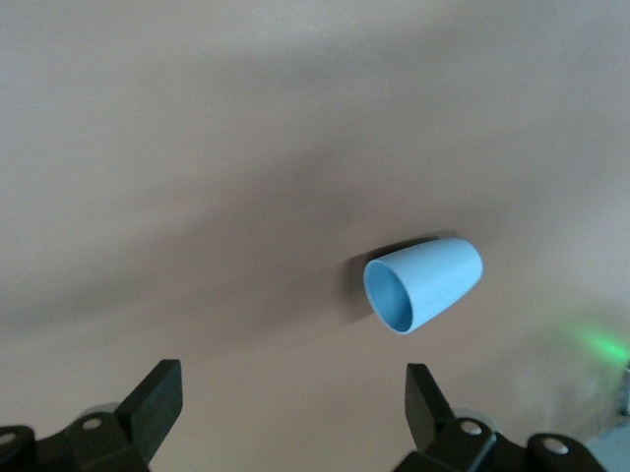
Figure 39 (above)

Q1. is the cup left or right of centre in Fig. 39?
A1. right

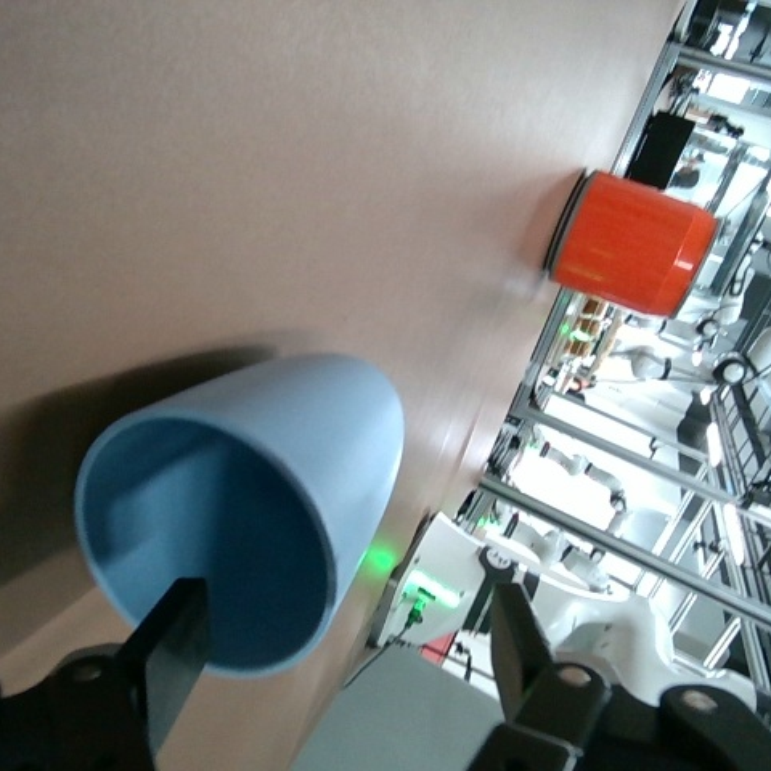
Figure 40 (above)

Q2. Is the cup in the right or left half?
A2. left

